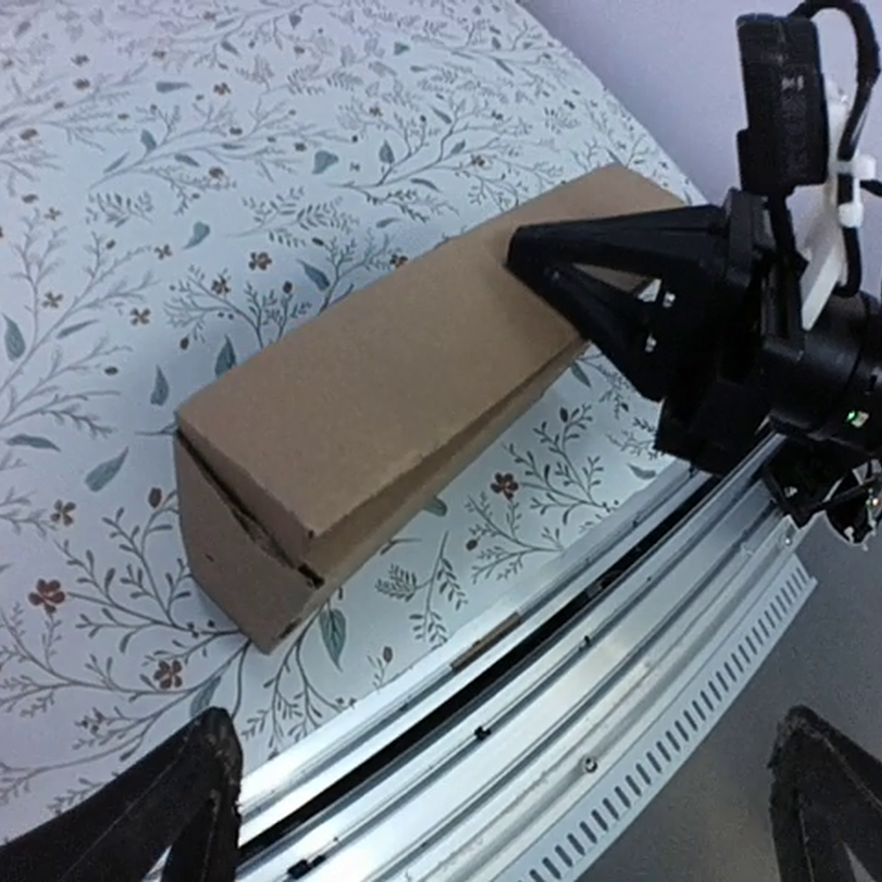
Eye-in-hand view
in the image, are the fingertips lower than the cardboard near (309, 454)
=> Yes
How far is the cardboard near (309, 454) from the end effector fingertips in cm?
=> Around 9.6 cm
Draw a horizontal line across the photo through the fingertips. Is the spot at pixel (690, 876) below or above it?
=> Below
